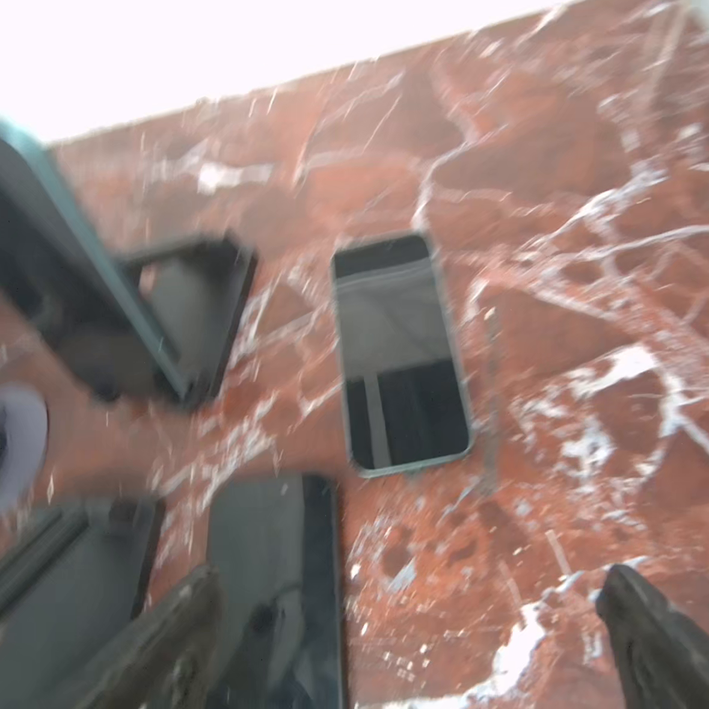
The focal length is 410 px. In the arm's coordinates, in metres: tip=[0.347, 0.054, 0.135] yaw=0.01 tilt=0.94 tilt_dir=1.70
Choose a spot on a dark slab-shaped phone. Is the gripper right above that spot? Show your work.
Dark slab-shaped phone: at (407, 417)
Where the gripper would land: (442, 574)
Error right in the picture ≈ -0.016 m
Error up in the picture ≈ 0.076 m
Picture right, in the arm's axes = (cos(yaw), sin(yaw)) = (cos(0.01), sin(0.01)) = (1.000, 0.010)
Picture up, in the arm's axes = (-sin(yaw), cos(yaw)) = (-0.010, 1.000)
Move = error right × picture right + error up × picture up = -0.016 × (1.000, 0.010) + 0.076 × (-0.010, 1.000) = (-0.017, 0.076) m
Target = tip + move = (0.347, 0.054) + (-0.017, 0.076) = (0.330, 0.130) m
Distance to move = √((-0.017)² + 0.076²) = 0.078 m
Lined up (within 0.02 m)? 0.078 ≥ 0.02, so no
